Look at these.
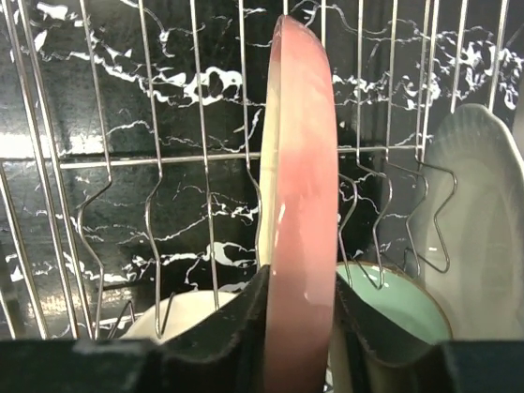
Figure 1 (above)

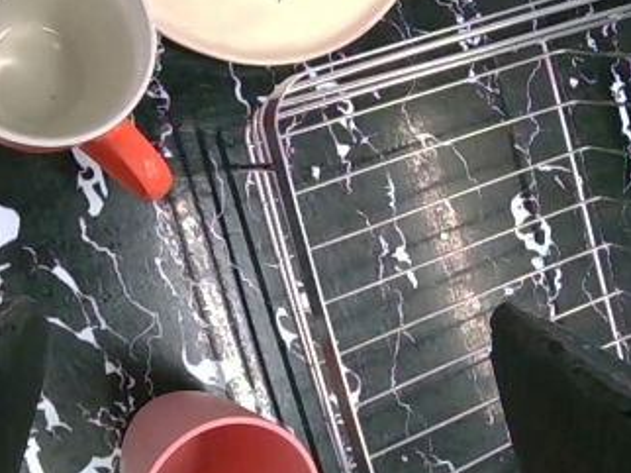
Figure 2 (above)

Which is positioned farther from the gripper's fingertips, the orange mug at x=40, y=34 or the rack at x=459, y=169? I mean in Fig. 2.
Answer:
The rack.
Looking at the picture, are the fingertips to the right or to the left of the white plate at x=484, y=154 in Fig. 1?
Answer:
Left.
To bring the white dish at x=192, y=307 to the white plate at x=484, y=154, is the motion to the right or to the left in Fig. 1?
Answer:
Right.
